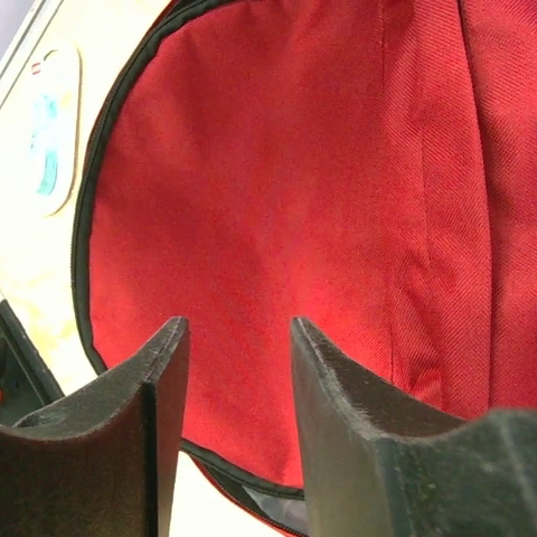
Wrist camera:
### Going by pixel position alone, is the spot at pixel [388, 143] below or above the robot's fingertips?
Above

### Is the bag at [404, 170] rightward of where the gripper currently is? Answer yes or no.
Yes

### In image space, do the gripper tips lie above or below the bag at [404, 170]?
Below

